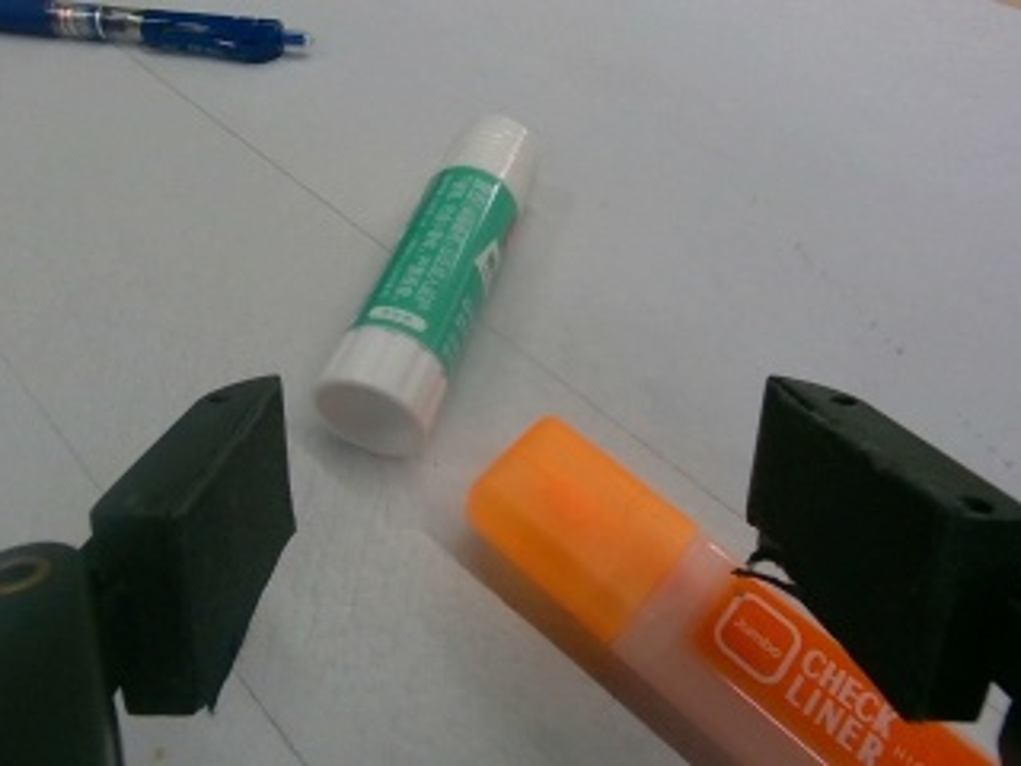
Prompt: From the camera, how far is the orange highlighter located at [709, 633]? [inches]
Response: 4.4 in

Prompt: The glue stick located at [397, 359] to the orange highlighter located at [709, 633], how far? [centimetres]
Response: 7.4 cm

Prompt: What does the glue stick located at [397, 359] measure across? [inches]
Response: 0.9 in

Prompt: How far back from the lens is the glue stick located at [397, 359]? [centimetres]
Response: 13.8 cm

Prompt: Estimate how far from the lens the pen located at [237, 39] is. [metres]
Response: 0.246 m

